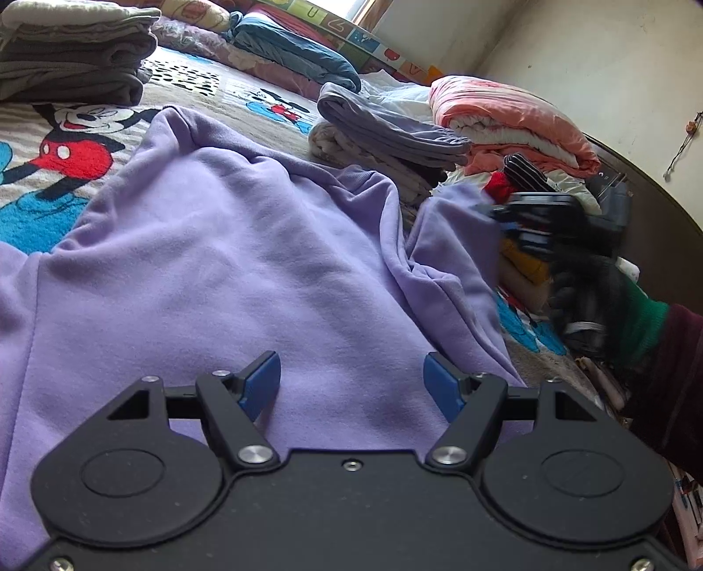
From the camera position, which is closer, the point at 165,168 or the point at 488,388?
the point at 488,388

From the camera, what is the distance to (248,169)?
10.76 inches

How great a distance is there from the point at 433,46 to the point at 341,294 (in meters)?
1.90

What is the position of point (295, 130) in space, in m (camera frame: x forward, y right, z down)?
(0.540, -0.107, -0.276)

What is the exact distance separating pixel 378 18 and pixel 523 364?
69.08 inches

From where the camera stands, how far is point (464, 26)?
1398mm

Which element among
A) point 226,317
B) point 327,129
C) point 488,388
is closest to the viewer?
point 488,388

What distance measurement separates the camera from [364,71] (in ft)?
4.76

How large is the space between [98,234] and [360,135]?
0.40 m

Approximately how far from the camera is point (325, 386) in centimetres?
16.5

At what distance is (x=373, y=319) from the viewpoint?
21.1 centimetres

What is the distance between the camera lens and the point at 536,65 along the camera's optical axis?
1.27 metres

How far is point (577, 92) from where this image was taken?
108.5cm

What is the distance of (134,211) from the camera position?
0.17 meters

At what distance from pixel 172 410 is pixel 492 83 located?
1.27 metres

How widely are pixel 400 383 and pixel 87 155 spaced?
0.989 feet

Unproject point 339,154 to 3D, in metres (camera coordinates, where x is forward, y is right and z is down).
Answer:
(0.473, -0.022, -0.195)

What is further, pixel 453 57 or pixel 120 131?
pixel 453 57

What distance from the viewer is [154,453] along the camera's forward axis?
53 millimetres

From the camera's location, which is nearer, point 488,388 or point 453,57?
point 488,388

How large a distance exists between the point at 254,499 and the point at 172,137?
0.919ft

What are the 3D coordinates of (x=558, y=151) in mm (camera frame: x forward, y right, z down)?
(840, 657, -421)

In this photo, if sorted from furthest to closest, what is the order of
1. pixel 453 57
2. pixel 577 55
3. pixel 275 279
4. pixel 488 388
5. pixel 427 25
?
pixel 453 57 > pixel 427 25 > pixel 577 55 > pixel 275 279 > pixel 488 388
